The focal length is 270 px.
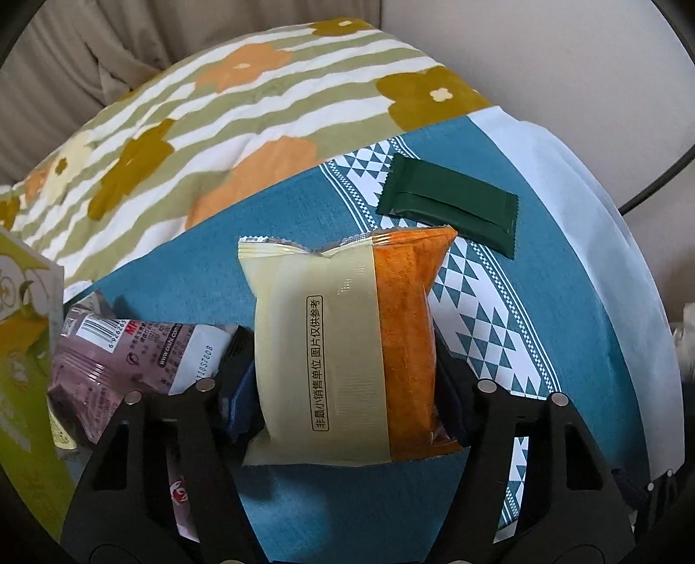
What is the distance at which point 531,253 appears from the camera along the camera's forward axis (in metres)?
0.169

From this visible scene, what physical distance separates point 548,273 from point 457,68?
0.834 meters

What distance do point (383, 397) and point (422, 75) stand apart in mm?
781

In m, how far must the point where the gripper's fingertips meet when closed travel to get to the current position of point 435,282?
0.069

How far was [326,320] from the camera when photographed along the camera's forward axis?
3.67 inches

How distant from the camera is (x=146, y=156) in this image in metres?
0.492

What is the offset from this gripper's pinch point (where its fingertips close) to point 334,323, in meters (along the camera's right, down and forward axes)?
(-0.004, -0.014, -0.038)

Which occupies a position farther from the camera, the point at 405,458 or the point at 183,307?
the point at 183,307

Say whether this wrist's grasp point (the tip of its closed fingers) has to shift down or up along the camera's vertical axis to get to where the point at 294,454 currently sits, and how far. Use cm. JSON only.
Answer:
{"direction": "down", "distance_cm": 3.6}

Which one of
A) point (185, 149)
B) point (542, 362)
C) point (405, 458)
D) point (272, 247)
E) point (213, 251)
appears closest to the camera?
point (405, 458)

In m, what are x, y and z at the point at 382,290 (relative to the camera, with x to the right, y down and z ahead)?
(0.013, 0.009, 0.096)

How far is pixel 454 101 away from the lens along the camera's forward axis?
1.736 ft

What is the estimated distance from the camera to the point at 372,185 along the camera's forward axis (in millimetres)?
201

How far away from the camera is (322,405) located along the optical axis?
8.3cm

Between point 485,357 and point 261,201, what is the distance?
0.651 feet

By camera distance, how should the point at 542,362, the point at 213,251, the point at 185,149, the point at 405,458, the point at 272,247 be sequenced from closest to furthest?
the point at 405,458 → the point at 272,247 → the point at 542,362 → the point at 213,251 → the point at 185,149

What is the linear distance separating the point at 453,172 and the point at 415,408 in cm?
17.2

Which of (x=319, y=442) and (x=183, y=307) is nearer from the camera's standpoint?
(x=319, y=442)

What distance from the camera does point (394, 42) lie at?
2.211ft

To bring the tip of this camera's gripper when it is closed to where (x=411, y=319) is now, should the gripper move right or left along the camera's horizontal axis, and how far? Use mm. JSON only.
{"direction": "right", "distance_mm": 23}

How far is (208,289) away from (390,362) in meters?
0.133

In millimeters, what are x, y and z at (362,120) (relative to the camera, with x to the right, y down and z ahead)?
(30, -302, 502)

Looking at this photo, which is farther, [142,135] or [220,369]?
[142,135]

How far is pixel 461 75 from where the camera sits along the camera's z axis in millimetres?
648

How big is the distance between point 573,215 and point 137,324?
316 millimetres

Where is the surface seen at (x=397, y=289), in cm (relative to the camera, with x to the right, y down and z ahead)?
(1.8, 0.9, 9.5)

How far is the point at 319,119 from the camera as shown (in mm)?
507
